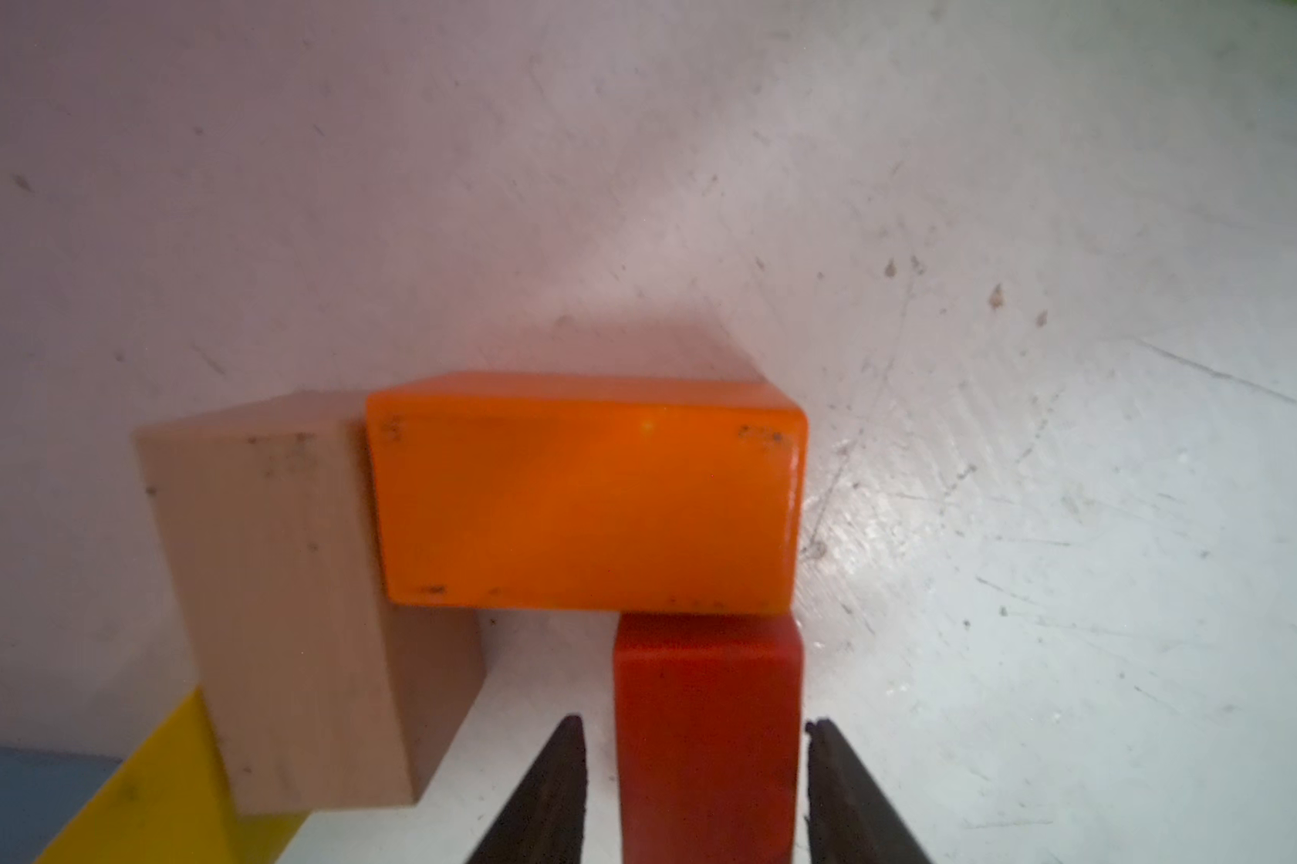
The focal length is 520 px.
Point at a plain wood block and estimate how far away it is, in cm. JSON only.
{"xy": [284, 578], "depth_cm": 7.5}
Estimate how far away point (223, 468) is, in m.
0.070
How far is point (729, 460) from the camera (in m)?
0.071
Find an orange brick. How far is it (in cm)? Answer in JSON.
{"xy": [586, 496], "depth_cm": 7.2}
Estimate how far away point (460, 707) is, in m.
0.100
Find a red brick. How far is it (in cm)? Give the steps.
Pixel: (705, 768)
Edge pixels: (617, 769), (798, 769)
Size in the image = 798 − 617 = 181 px
Actual size ≈ 2.7 cm
Distance from the camera = focal length × actual size ÷ size in the image = 520 × 2.7 ÷ 181 = 7.8 cm
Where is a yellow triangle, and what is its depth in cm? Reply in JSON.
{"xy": [156, 817], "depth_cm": 8.4}
